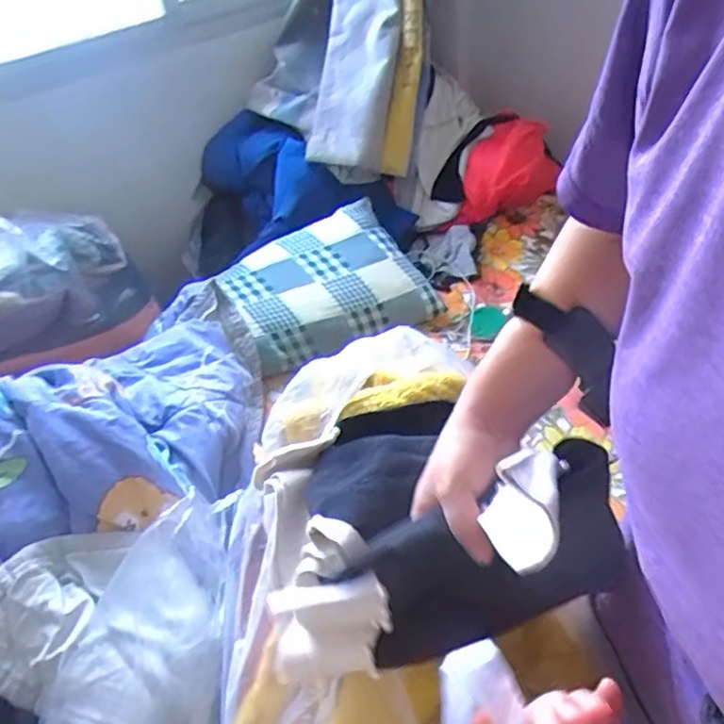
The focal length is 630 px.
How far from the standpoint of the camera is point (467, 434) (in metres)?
0.45

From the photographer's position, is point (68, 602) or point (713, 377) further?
point (68, 602)

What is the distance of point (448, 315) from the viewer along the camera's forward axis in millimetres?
1207

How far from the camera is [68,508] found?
0.72 m

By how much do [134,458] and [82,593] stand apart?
155 millimetres

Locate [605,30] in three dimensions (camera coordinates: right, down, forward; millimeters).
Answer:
(628, -854, 1617)

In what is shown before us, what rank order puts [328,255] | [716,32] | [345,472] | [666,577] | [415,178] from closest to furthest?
[716,32] < [666,577] < [345,472] < [328,255] < [415,178]

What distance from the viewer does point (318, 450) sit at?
1.932 feet

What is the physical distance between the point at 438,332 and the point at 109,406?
24.54 inches

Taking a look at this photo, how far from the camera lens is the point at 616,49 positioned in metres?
0.30

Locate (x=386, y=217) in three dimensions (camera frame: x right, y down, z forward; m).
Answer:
(0.049, -0.294, 1.275)

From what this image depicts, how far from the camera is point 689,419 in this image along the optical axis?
23.3cm

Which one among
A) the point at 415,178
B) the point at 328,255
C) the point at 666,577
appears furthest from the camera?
the point at 415,178

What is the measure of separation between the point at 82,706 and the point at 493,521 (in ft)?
1.53

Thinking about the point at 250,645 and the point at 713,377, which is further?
the point at 250,645

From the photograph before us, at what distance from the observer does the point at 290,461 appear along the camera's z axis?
0.57 meters

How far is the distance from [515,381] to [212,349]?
610mm

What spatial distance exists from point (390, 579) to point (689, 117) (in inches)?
11.91

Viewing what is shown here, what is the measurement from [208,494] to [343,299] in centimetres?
50.2

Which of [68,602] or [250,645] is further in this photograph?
[68,602]

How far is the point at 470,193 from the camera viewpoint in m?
1.27

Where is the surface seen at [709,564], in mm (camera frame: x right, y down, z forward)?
(128, 75, 231)

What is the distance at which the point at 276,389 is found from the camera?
1129 millimetres
